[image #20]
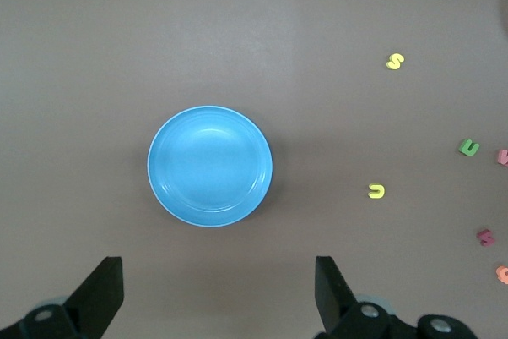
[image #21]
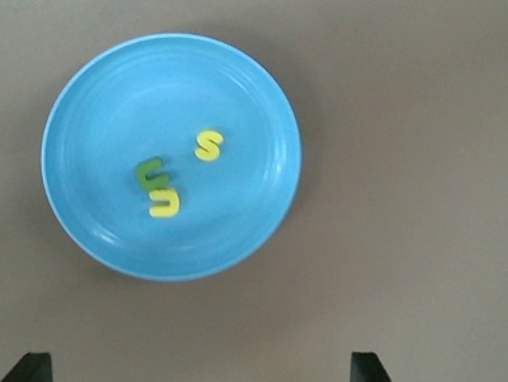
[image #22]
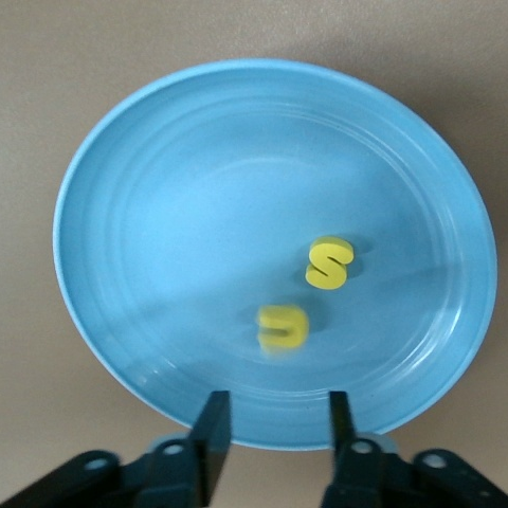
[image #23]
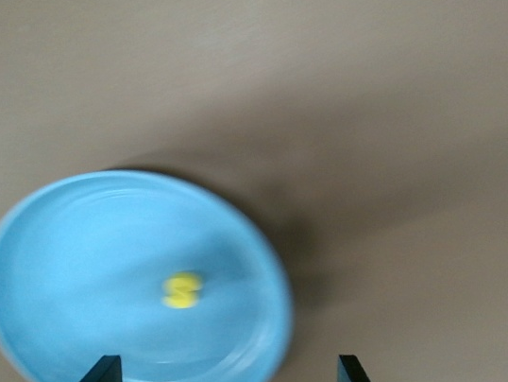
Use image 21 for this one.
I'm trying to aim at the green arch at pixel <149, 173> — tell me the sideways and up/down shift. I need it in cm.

left by 5.9 cm; up by 3.9 cm

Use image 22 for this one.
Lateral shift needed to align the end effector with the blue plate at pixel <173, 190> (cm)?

left by 4.9 cm

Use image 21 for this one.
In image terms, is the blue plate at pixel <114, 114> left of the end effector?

yes

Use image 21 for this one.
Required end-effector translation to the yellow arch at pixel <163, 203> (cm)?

left by 4.9 cm; up by 1.4 cm; forward by 25.7 cm

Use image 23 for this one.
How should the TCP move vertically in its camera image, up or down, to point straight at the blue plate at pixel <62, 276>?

up

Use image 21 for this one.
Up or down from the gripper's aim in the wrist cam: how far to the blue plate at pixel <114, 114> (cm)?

up by 8.6 cm

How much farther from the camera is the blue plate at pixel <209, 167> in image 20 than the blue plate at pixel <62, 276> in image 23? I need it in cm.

29.0 cm

